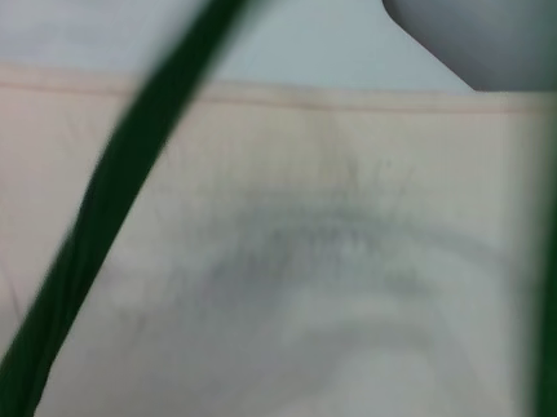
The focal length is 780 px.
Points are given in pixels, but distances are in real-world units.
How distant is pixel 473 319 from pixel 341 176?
0.089 meters

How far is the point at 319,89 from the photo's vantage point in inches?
15.68

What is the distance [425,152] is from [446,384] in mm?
121

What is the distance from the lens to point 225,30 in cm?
43.8

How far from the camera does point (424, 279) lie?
1.089 ft

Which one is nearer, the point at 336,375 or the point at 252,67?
the point at 336,375

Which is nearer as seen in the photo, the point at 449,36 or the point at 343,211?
the point at 343,211

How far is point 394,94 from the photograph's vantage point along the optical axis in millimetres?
401

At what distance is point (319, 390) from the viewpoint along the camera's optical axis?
0.298 metres

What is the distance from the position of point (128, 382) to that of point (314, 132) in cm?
15.2

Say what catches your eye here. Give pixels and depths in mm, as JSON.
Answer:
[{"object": "cream panel", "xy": [275, 293], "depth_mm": 323}]

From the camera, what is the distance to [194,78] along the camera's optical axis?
41.0cm

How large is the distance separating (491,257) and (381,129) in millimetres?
85

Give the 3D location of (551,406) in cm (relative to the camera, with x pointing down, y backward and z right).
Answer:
(7.3, -29.7, 10.1)

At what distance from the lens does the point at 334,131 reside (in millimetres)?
381

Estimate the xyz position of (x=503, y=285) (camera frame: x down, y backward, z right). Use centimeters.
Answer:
(3.2, -33.1, 9.4)

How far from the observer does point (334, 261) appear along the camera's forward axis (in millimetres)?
335
